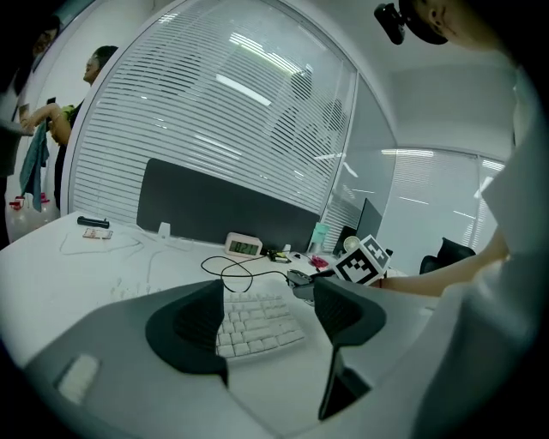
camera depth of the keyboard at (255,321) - 0.20 meters
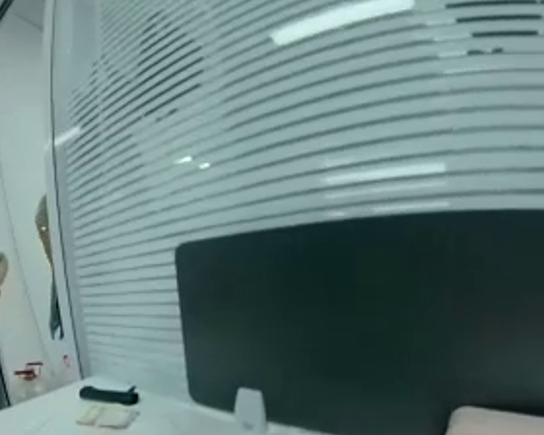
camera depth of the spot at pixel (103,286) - 0.52 meters
